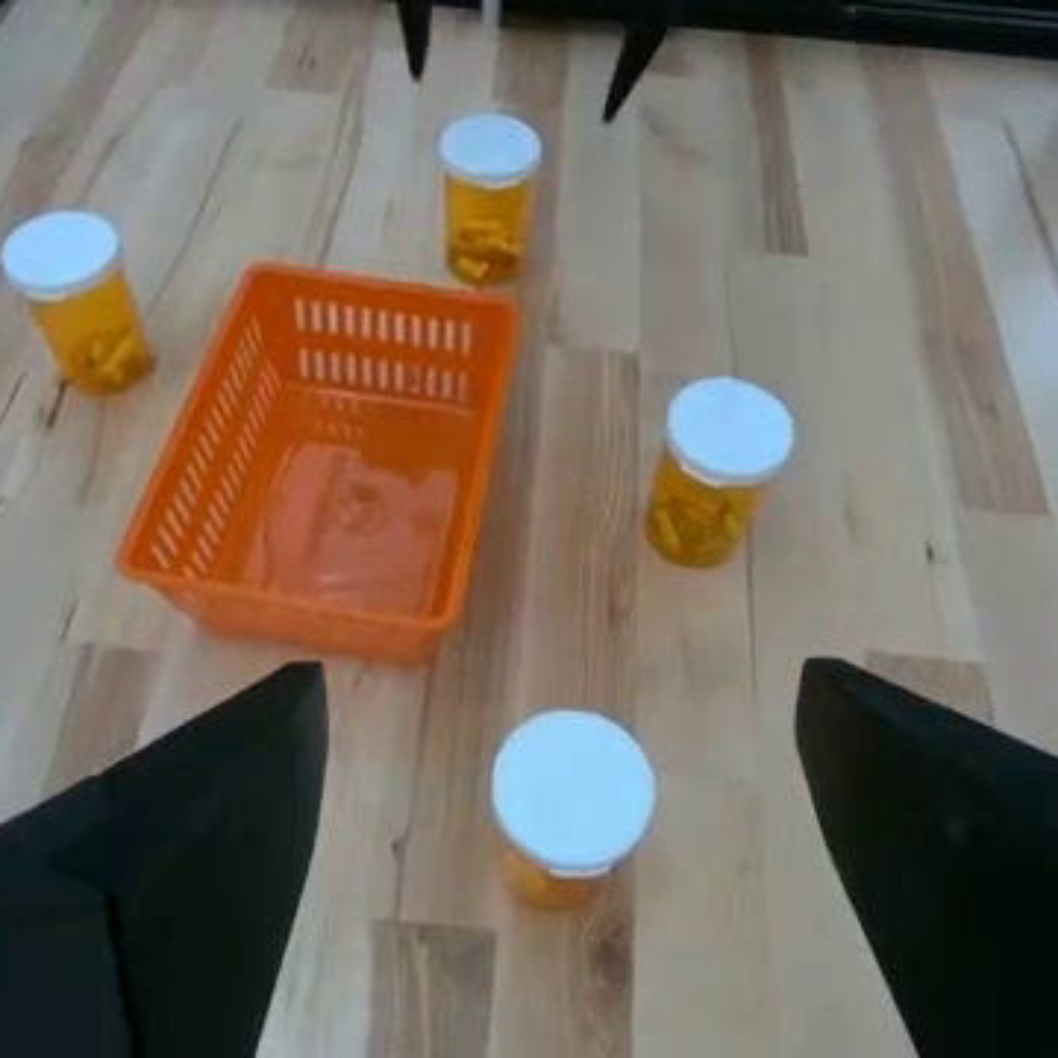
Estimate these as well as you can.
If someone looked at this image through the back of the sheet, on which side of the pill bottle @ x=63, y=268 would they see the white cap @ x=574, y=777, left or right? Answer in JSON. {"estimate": "left"}
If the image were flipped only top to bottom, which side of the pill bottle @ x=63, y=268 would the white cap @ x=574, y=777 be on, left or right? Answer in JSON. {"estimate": "right"}
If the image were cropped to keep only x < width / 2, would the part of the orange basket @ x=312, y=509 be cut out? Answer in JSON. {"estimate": "no"}
